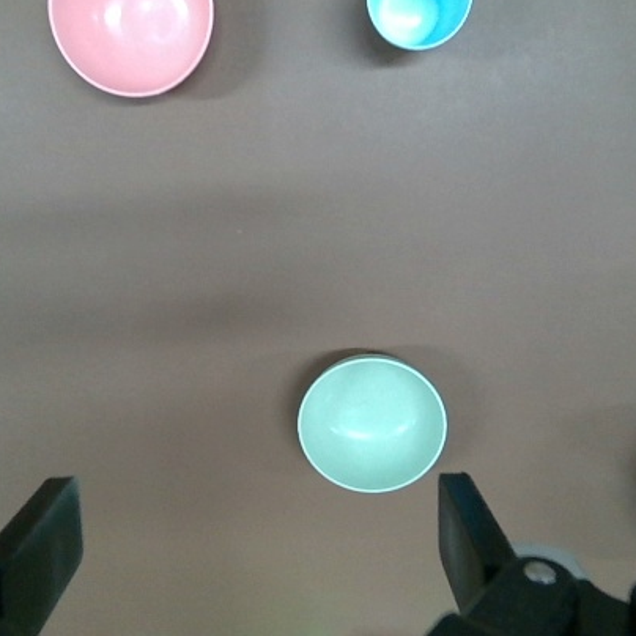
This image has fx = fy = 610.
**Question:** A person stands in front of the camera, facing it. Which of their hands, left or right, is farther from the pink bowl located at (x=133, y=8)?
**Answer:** left

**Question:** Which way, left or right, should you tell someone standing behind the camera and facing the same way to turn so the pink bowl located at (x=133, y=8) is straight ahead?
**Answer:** left

